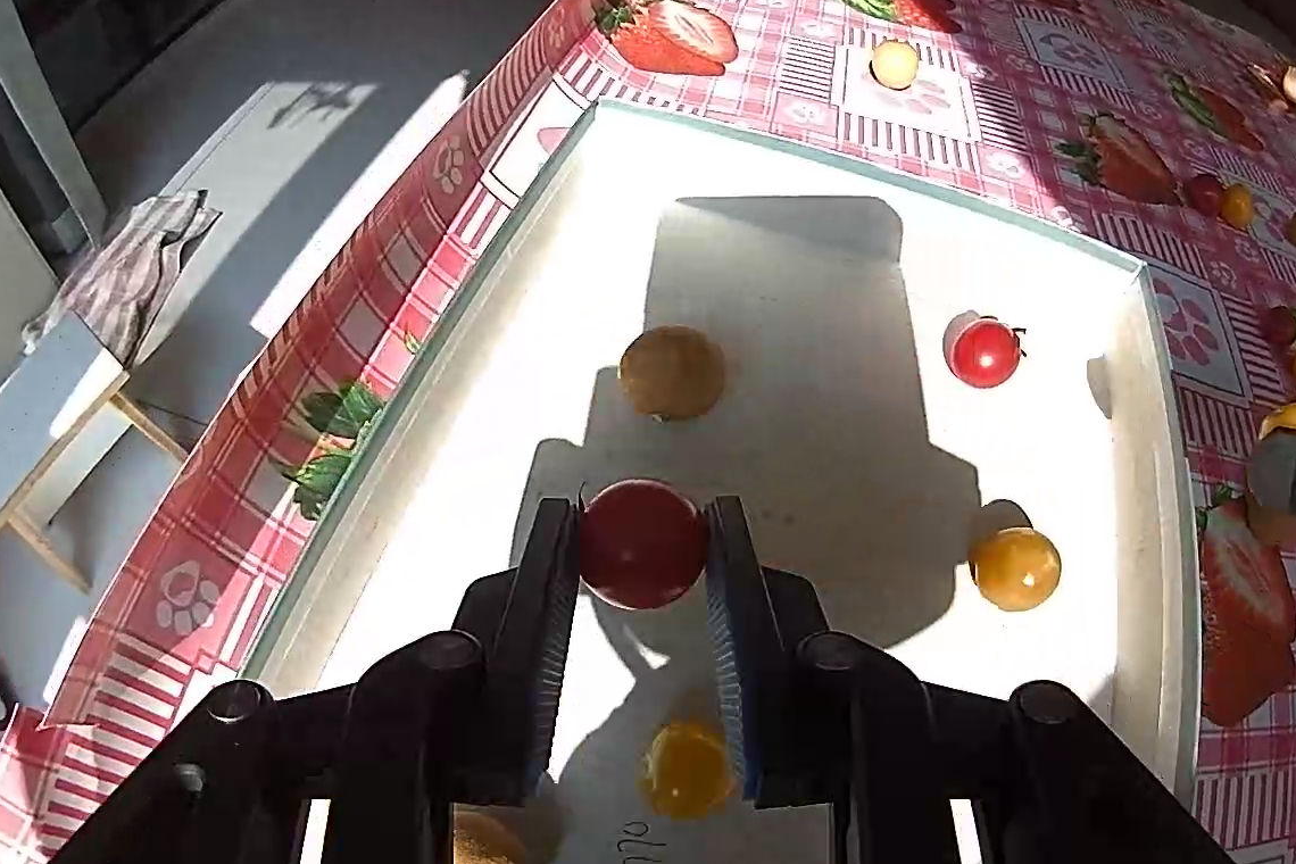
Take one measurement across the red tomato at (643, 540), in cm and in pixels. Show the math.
Real size ≈ 2.1 cm
Edge pixels: (643, 479), (643, 607)
Size in the image = 607 - 479 = 128 px
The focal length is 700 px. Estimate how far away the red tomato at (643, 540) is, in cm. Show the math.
Distance = focal length · real size / size in the image = 700 · 2.1 / 128 = 11.5 cm
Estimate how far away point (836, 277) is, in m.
0.229
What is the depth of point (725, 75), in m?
0.316
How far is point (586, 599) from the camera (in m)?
0.157
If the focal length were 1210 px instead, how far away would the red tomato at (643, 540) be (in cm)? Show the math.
Distance = focal length · real size / size in the image = 1210 · 2.1 / 128 = 19.9 cm
